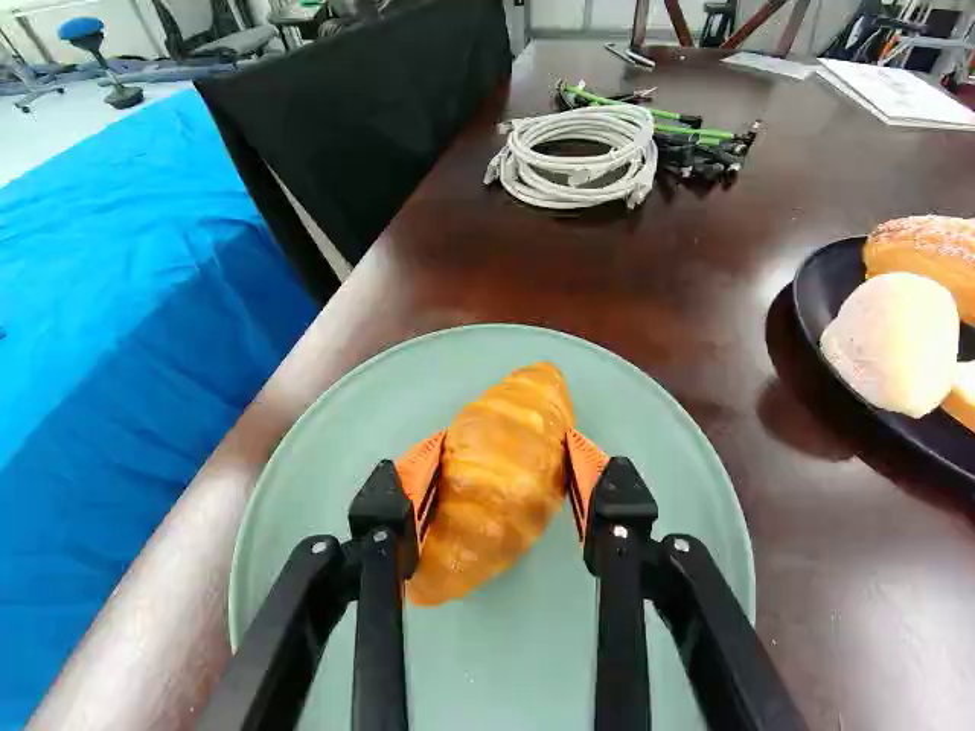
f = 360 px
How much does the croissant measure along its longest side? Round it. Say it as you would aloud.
eleven centimetres
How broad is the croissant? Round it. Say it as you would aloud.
six centimetres
